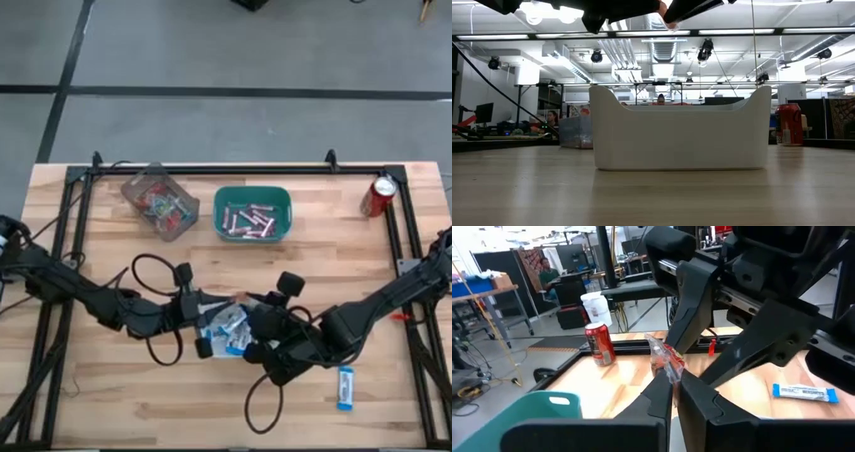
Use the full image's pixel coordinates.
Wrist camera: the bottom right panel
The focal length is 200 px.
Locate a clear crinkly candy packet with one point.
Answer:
(666, 361)

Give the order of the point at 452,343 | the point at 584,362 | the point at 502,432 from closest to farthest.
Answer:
1. the point at 502,432
2. the point at 584,362
3. the point at 452,343

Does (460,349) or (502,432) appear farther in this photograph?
(460,349)

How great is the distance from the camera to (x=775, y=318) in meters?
0.116

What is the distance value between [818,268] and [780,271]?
0.019 meters

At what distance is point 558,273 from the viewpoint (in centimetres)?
443.0

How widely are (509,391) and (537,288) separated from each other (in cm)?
300.9

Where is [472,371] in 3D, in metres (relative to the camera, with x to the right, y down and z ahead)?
(-2.572, 0.430, 2.838)

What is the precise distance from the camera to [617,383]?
51.3cm

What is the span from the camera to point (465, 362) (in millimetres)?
3030

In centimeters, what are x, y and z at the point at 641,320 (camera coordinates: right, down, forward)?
(-24.4, -38.3, 371.3)

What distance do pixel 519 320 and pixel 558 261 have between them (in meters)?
1.488

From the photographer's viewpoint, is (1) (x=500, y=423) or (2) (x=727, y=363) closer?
(2) (x=727, y=363)

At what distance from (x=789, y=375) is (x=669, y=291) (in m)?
0.363

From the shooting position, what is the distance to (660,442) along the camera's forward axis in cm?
3.6

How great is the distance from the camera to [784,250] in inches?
4.79

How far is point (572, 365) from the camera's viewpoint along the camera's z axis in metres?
0.643

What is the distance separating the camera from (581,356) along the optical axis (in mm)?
688
